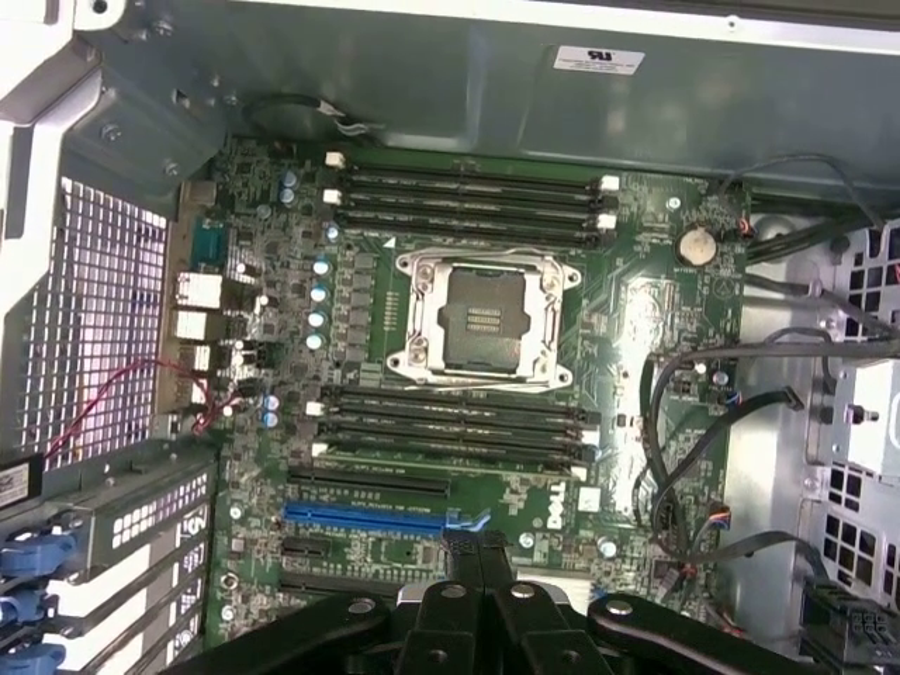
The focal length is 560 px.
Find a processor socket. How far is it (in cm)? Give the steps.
Position in the image: (485, 310)
Edges: (480, 387), (487, 251)
Size in the image = √((487 - 480)² + (387 - 251)²) = 136 px
Physical size ≈ 7.7 cm
Distance = focal length · physical size / size in the image = 560 · 7.7 / 136 = 31.7 cm
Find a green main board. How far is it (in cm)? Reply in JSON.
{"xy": [639, 303], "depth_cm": 31.2}
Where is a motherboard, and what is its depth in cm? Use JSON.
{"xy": [429, 329], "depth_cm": 31.0}
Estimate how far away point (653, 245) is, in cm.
31.2
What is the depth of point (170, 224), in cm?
28.2
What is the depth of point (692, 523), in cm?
31.0
